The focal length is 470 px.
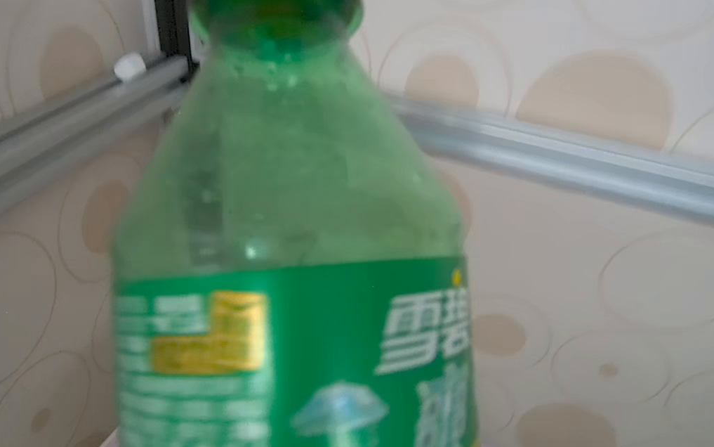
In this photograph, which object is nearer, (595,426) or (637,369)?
(637,369)

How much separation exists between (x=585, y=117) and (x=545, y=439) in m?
0.375

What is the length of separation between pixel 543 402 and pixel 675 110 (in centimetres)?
32.4

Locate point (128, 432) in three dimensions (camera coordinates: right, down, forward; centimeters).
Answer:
(-3.2, 2.8, 6.4)

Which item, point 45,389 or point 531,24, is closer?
point 531,24

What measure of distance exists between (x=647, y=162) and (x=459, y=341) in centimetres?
34.0

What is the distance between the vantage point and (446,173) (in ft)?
1.371

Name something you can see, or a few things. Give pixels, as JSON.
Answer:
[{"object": "green plastic bottle", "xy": [298, 228]}]

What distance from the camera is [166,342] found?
2.34 inches

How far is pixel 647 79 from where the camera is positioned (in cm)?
33.5

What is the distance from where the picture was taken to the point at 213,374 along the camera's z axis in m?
0.058

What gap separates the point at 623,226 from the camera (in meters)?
0.399

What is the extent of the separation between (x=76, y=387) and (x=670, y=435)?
1.940 ft

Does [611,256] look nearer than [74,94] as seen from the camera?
No

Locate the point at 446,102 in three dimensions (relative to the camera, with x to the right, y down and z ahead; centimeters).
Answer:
(6.9, -8.8, 37.7)

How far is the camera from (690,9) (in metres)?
0.308

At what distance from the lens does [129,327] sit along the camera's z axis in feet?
0.208

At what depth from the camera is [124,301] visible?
6.4 cm
